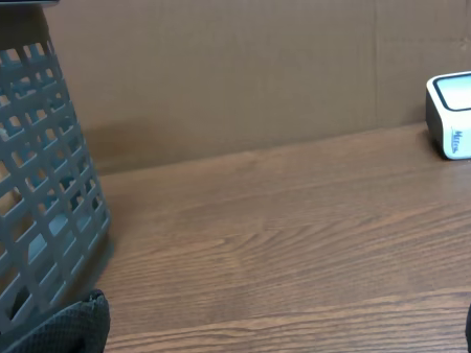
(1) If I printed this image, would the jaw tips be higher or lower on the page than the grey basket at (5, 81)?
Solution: lower
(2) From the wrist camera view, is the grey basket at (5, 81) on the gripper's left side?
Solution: yes
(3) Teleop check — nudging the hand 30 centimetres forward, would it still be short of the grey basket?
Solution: no
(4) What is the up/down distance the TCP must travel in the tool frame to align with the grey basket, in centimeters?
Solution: up 3.2 centimetres
